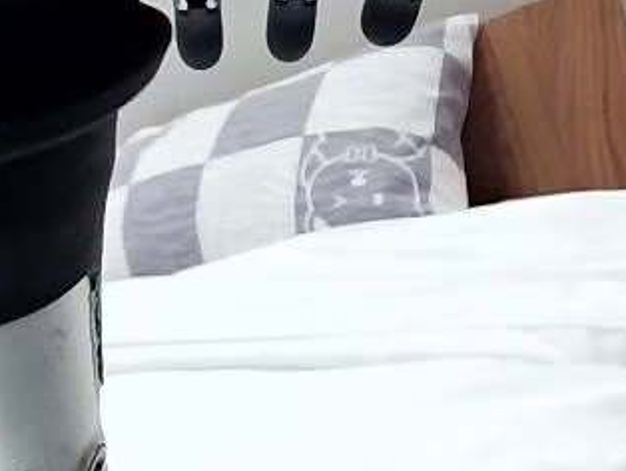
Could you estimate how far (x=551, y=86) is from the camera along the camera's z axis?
0.73 m

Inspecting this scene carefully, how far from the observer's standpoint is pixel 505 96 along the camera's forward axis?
75.3cm

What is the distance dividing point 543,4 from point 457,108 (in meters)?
0.15

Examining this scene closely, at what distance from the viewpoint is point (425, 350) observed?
361mm

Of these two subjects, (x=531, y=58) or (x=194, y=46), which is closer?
(x=194, y=46)

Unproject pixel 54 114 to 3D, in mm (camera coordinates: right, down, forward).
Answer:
(-24, -11, 52)

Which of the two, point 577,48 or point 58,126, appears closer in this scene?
point 58,126

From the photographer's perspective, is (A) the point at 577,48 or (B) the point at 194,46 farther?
(A) the point at 577,48

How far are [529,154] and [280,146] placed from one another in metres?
0.30

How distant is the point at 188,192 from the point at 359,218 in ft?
0.80

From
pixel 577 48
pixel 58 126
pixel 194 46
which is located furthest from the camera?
pixel 577 48

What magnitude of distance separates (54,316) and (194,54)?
0.454ft

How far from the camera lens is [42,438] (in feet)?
0.23

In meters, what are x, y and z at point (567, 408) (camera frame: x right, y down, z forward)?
(0.108, 0.073, 0.290)

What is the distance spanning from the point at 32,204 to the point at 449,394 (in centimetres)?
28.8

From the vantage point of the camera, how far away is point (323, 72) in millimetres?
756

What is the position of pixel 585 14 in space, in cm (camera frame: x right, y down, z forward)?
(29.4, -24.3, 69.1)

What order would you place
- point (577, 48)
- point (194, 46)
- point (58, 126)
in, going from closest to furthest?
point (58, 126), point (194, 46), point (577, 48)

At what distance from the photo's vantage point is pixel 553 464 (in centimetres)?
26.0

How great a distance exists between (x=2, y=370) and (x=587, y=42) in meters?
0.75

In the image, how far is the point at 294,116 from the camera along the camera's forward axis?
738 millimetres

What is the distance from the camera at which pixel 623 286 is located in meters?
0.36

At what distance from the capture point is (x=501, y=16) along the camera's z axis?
72.6cm
